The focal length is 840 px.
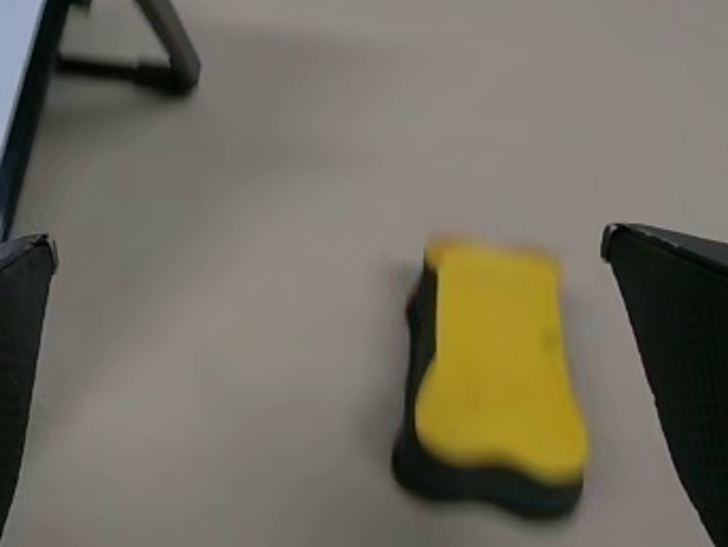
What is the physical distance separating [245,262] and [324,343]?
3.5 centimetres

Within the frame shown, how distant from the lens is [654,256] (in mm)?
100

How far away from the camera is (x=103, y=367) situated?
21.1 centimetres

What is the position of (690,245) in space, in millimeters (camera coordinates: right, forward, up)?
(34, 94, 3)

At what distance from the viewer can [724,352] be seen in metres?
0.09

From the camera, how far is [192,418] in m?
0.20

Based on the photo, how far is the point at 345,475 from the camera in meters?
0.20

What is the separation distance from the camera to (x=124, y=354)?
21.4 centimetres

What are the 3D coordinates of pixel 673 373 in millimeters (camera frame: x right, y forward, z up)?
(33, 97, -10)

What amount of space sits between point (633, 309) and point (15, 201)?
5.19 inches

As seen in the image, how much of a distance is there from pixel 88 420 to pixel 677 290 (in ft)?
0.49

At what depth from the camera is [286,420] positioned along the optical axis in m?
0.21

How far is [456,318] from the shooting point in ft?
0.73

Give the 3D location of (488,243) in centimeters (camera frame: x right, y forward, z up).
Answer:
(3.6, 26.0, 0.9)

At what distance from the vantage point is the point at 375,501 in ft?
0.64

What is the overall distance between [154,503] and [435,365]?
73mm

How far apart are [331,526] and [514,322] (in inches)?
2.76
